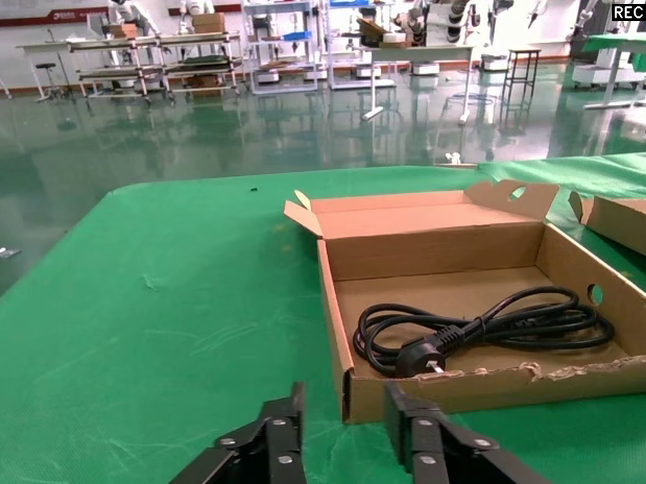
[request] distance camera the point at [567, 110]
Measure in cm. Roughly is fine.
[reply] approximately 374 centimeters
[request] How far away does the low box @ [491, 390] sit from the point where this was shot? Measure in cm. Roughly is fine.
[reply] approximately 28 centimeters
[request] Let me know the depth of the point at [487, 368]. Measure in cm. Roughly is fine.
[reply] approximately 33 centimeters
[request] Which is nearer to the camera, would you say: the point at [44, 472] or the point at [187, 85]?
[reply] the point at [44, 472]
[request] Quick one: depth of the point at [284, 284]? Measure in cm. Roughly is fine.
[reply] approximately 46 centimeters
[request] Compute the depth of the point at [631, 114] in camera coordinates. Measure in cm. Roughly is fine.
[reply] approximately 356 centimeters
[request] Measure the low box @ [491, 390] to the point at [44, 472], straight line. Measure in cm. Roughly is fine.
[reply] approximately 30 centimeters
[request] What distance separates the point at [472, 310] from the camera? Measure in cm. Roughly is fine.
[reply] approximately 40 centimeters
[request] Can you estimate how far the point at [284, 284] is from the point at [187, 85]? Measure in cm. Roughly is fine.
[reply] approximately 511 centimeters
